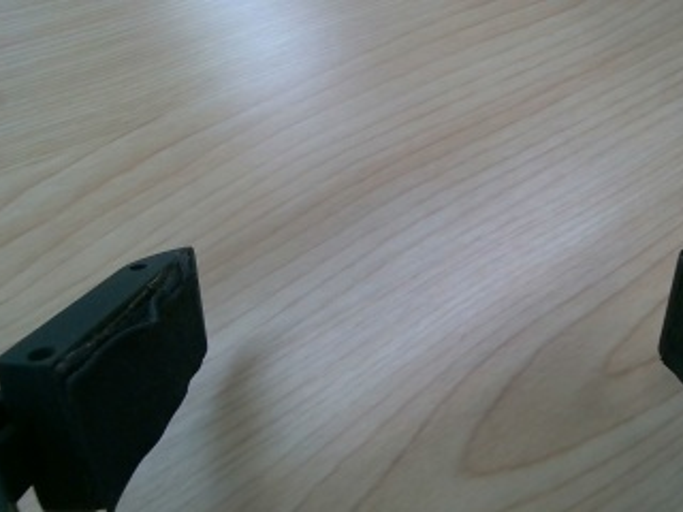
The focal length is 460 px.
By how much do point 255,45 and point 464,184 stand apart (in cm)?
9.2

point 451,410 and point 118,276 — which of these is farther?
point 451,410

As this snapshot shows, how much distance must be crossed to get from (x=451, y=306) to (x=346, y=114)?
0.071 meters

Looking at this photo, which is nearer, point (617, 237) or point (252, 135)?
point (617, 237)

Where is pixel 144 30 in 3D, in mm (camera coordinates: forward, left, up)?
(174, 71, 82)

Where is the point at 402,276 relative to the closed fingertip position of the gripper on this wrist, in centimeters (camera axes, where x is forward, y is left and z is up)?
(0.5, 0.5, 0.2)

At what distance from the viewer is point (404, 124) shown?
0.143m

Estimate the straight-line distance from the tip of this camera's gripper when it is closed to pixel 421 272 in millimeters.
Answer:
6

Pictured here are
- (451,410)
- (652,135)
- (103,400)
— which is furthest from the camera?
(652,135)

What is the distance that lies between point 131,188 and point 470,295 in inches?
3.91

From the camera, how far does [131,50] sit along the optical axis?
0.555 ft

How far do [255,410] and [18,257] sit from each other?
78 millimetres

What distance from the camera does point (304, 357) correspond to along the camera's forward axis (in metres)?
0.109

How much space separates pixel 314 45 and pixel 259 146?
49mm

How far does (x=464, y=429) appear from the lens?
3.85 inches

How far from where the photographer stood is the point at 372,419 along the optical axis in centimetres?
10.1

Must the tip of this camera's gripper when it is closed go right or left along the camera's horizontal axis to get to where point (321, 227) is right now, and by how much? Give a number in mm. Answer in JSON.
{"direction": "left", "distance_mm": 25}

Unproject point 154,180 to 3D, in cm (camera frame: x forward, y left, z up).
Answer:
(13.9, 5.3, 2.2)

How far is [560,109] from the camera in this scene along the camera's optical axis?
141 mm

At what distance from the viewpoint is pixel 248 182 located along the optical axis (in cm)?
13.6

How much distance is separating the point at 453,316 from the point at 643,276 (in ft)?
0.167

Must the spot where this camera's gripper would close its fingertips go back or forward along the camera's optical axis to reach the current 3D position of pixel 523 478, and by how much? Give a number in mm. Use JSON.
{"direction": "back", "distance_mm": 20}

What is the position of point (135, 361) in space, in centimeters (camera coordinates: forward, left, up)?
(6.9, 2.9, -1.5)

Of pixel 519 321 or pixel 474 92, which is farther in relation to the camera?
pixel 474 92

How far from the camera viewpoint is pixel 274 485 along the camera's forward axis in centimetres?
9.6

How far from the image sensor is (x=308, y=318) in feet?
0.373

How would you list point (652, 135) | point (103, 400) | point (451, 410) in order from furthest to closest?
point (652, 135), point (451, 410), point (103, 400)
